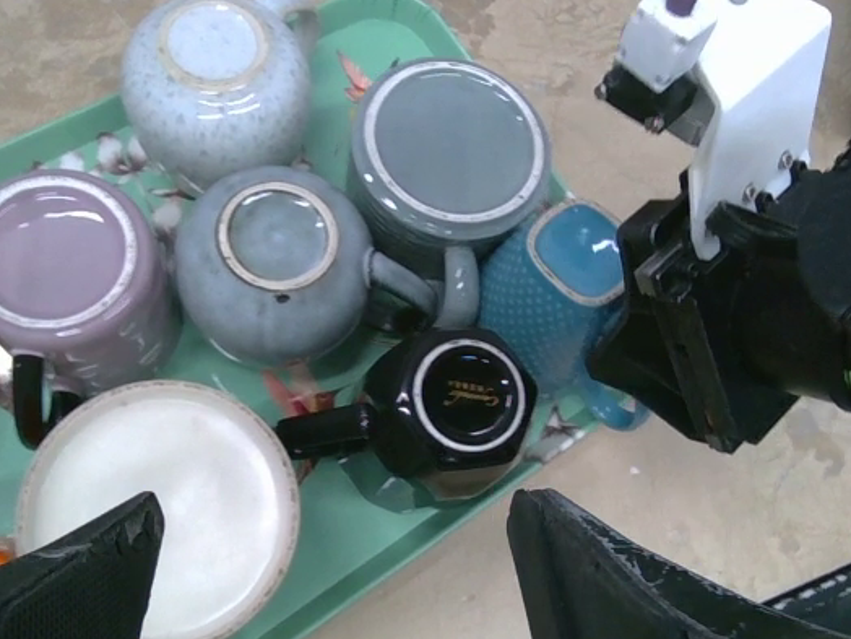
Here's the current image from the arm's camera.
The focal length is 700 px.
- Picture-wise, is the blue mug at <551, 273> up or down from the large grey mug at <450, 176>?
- Down.
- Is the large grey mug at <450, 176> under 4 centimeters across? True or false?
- False.
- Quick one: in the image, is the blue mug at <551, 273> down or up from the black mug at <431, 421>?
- Up.
